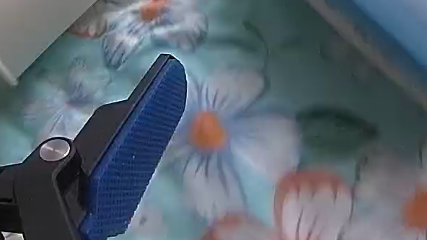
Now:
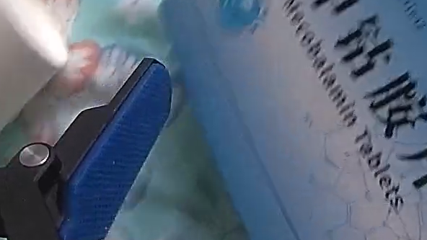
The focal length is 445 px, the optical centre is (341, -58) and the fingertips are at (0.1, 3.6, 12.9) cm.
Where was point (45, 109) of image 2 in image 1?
[96, 14]
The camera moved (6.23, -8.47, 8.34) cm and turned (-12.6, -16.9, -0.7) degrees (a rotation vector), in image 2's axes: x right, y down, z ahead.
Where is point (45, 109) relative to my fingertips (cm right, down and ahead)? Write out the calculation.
Match in image 1: (96, 14)
Lens distortion: too large to triangulate
Depth ≈ 14.6 cm
Right of the camera ≈ -12.4 cm
Down from the camera ≈ 7.0 cm
Offset = (right, down, depth) − fingertips = (-12.4, 7.0, 14.6) − (0.1, 3.6, 12.9) = (-12.5, 3.4, 1.7) cm
If I closed now, would that point be between the fingertips? no
